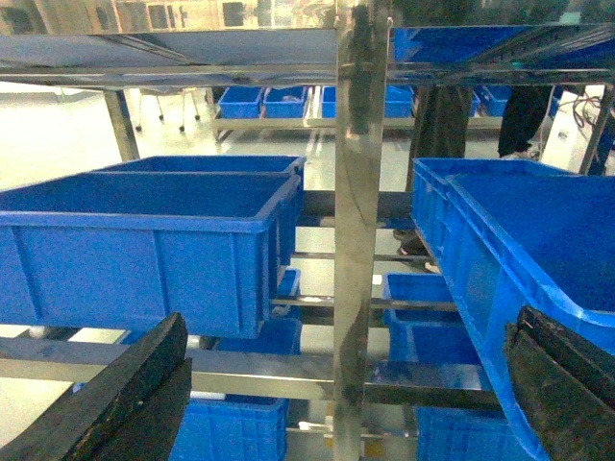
Operator: distance the point at (341, 25) and the point at (475, 432)
A: 36.5 cm B: 19.1 cm C: 69.9 cm
Robot: C
Operator: Estimate the camera's range to the point at (341, 25).
A: 40.4 cm B: 27.7 cm C: 85.9 cm D: 58.9 cm
Robot: B
Operator: Need depth of the point at (475, 432) from the camera.
A: 68.9 cm B: 96.6 cm
Robot: A
Operator: Range to the point at (349, 269)?
A: 19.0 cm B: 9.6 cm C: 37.8 cm
Robot: C
Operator: Need depth of the point at (387, 291) from the camera.
A: 44.8 cm B: 118.1 cm C: 72.7 cm
Robot: B
